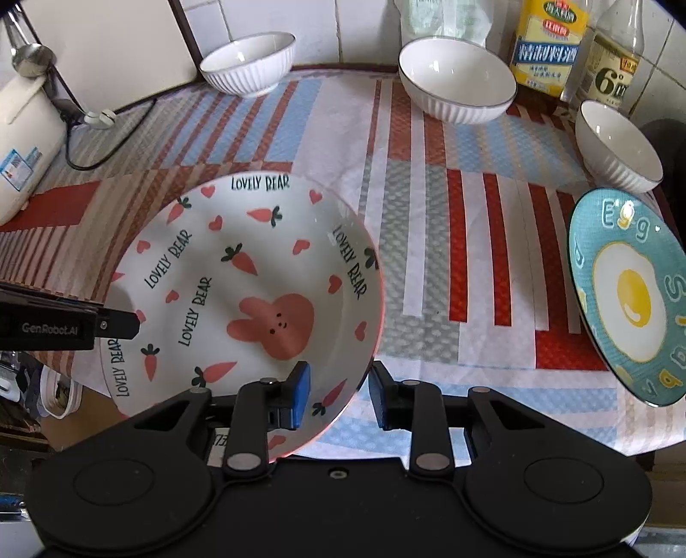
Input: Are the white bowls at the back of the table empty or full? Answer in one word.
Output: Empty
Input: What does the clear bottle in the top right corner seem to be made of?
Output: It seems to be made of clear glass.
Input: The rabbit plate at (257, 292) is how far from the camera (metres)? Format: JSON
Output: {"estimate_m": 0.208}
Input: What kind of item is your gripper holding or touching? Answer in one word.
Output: Plate
